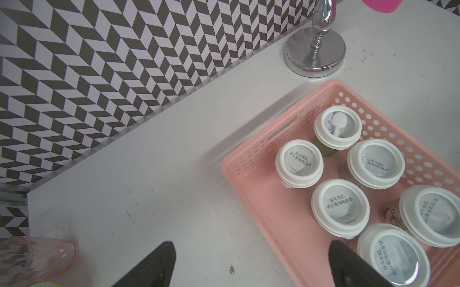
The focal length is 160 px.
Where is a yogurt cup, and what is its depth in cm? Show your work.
Pixel: (299, 164)
Endpoints: (276, 169), (322, 158)
Size in pixels = √((322 - 276)² + (169 - 158)²) = 47 px
Physical size ≈ 6.9 cm
Depth = focal length × physical size / size in pixels = 160 × 6.9 / 47 = 23.5 cm
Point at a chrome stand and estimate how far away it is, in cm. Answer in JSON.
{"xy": [313, 58], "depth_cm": 39.8}
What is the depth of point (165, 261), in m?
0.083
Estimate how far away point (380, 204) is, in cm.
28.1
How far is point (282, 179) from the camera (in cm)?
24.5
